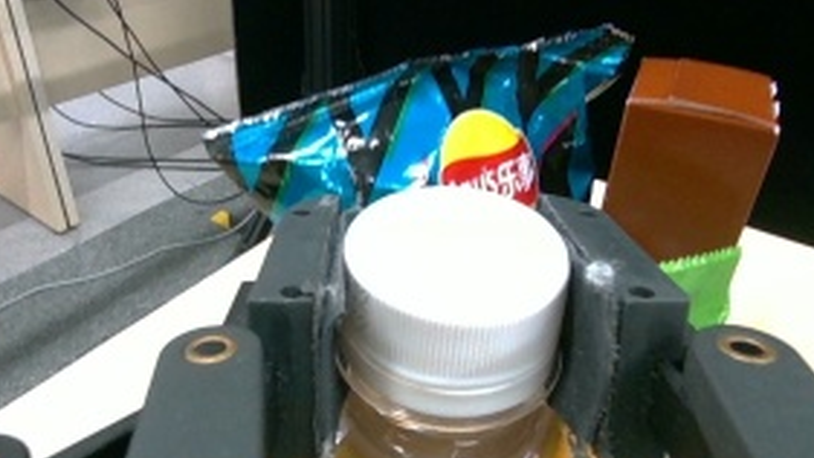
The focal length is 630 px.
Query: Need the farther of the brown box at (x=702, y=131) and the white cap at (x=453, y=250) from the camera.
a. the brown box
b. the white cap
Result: a
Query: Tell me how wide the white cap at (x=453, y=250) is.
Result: 0.03 m
